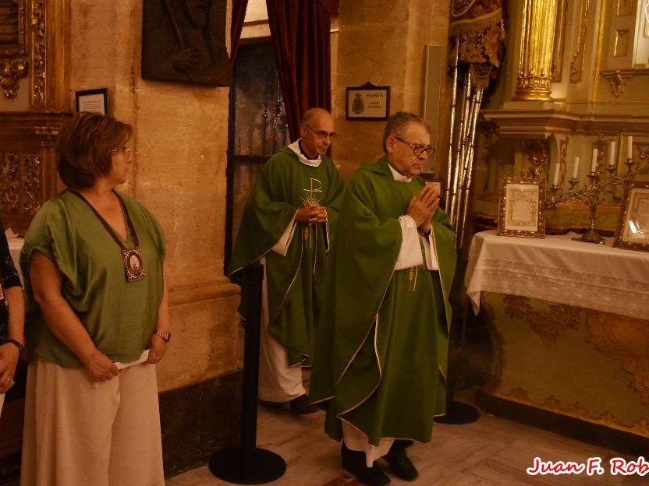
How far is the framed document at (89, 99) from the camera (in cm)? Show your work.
Opposite edges: (75, 101), (108, 101)
Physical span ≈ 15.1 cm
Span in the image = 108 − 75 = 33 px
Focal length ≈ 720 px
Depth = focal length × physical span ÷ span in the image = 720 × 15.1 ÷ 33 = 329.5 cm
